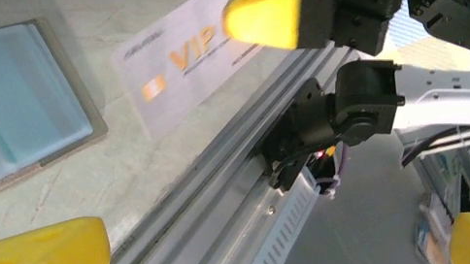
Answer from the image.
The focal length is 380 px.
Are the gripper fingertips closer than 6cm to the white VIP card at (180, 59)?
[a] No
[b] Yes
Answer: a
